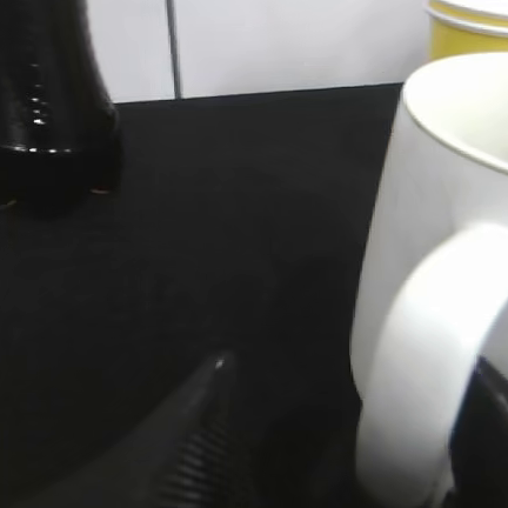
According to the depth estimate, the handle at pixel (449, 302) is 4 inches from the camera.
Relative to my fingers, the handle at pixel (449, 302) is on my right.
